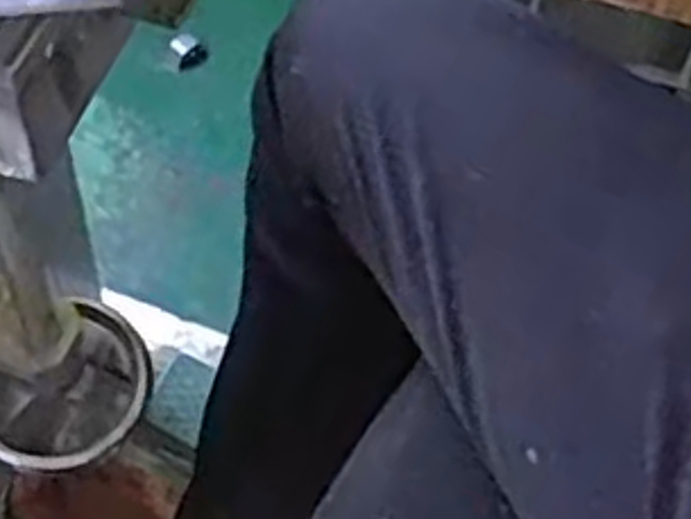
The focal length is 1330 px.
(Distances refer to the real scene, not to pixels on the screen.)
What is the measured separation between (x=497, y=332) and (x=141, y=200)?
0.751 meters

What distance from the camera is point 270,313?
0.765 meters

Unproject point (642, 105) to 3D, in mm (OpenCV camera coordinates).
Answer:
(135, -70, 620)

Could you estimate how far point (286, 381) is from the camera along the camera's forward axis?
2.576ft

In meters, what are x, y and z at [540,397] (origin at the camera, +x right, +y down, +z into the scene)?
(0.080, 0.057, 0.560)

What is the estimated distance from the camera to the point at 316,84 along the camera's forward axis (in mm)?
649

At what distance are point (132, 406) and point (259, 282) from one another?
0.406ft

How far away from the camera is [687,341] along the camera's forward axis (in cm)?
53.3

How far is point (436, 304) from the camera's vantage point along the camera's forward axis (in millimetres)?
604

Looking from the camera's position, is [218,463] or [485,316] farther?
[218,463]

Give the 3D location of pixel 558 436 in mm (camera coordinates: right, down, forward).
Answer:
(86, 72, 554)

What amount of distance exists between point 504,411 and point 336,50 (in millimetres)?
194

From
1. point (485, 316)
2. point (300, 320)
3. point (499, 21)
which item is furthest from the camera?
point (300, 320)

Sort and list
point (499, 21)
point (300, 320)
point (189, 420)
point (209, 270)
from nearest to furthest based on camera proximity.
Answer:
point (499, 21) → point (300, 320) → point (189, 420) → point (209, 270)

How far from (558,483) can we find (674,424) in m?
0.058

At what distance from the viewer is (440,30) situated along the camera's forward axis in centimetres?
64.1

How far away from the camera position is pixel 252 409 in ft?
2.622

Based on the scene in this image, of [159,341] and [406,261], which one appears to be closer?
[406,261]

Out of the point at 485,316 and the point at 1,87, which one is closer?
the point at 1,87

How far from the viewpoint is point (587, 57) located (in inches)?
25.22

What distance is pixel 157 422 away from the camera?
0.987 metres

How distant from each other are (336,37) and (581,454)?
233mm

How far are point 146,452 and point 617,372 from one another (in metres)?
0.555
